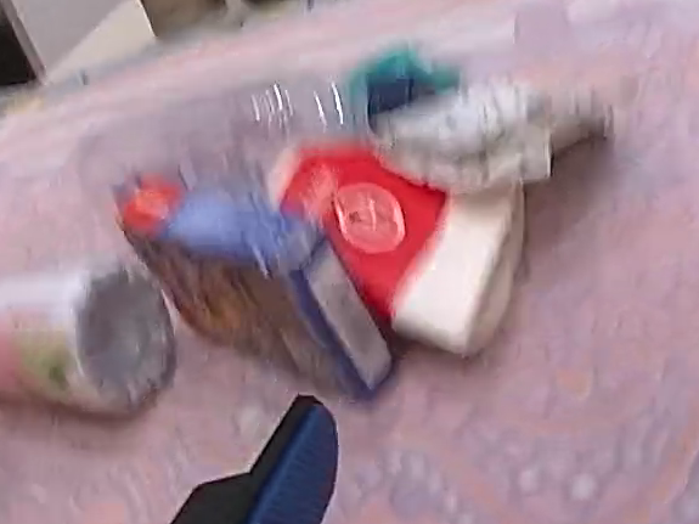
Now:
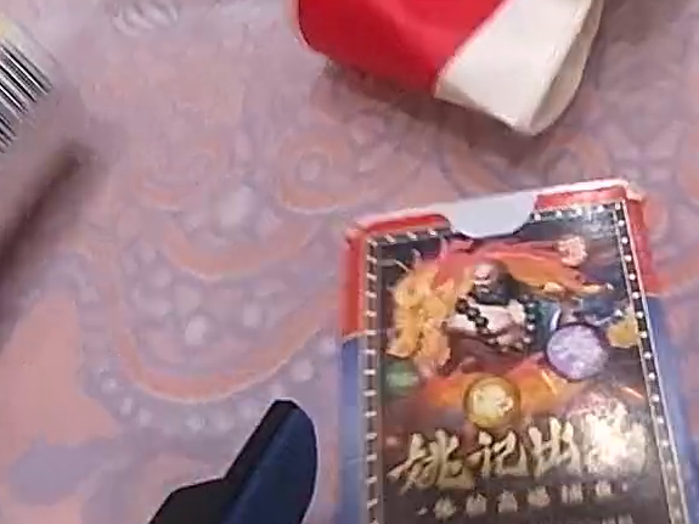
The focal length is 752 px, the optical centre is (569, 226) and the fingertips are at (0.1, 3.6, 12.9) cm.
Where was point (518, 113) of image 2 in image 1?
[457, 337]
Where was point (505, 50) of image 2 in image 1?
[441, 283]
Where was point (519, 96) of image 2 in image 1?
[456, 321]
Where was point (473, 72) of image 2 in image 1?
[418, 306]
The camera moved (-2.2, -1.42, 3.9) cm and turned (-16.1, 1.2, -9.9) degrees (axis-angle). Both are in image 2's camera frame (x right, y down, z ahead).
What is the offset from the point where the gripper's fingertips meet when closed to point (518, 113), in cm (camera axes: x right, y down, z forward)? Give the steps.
In image 1: (457, 337)
Lens distortion: small
Corrected for the turn = (457, 337) rotated by (16.1, -1.2, 9.9) degrees = (441, 103)
Disparity in x = 441 − 518 = -77 px
Pixels from centre = 441 − 569 = -128 px
Depth = (focal length × move right − pixels from centre × move ahead) ÷ disparity = (752 × (-2.2) − (-128) × 3.9) ÷ (-77) = (-1654.4 − (-499.2)) ÷ (-77) = -1155.2 ÷ (-77) = 15.0 cm
Right of the camera = (x − centre x) × depth ÷ focal length = (518 − 569) × 15.0 ÷ 752 = -1.0 cm
Down from the camera = (y − centre y) × depth ÷ focal length = (113 − 226) × 15.0 ÷ 752 = -2.3 cm
From the fingertips = (right, down, depth) − fingertips = (-1.0, -2.3, 15.0) − (0.1, 3.6, 12.9) = (-1.1, -5.9, 2.1) cm
If I closed now, would that point be between the fingertips? no
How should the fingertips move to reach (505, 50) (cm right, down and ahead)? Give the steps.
In image 1: (441, 283)
Lens distortion: small
Corrected for the turn = (441, 283) rotated by (16.1, -1.2, 9.9) degrees = (432, 45)
Disparity in x = 432 − 505 = -73 px
Pixels from centre = 432 − 569 = -137 px
Depth = (focal length × move right − pixels from centre × move ahead) ÷ disparity = (752 × (-2.2) − (-137) × 3.9) ÷ (-73) = (-1654.4 − (-534.3)) ÷ (-73) = -1120.1 ÷ (-73) = 15.3 cm
Right of the camera = (x − centre x) × depth ÷ focal length = (505 − 569) × 15.3 ÷ 752 = -1.3 cm
Down from the camera = (y − centre y) × depth ÷ focal length = (50 − 226) × 15.3 ÷ 752 = -3.6 cm
From the fingertips = (right, down, depth) − fingertips = (-1.3, -3.6, 15.3) − (0.1, 3.6, 12.9) = (-1.4, -7.2, 2.4) cm
If I closed now, would that point be between the fingertips? no
